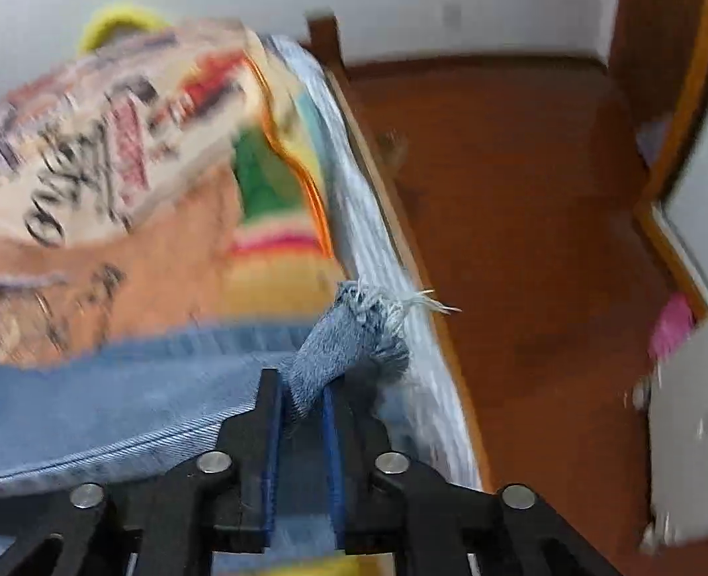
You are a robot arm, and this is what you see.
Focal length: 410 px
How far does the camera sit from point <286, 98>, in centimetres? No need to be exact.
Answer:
44
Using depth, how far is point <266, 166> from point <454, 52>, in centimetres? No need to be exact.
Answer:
157
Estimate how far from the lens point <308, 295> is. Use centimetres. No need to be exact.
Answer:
29
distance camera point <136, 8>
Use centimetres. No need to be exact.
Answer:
107
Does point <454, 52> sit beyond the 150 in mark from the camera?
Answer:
No
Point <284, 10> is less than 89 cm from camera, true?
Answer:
No
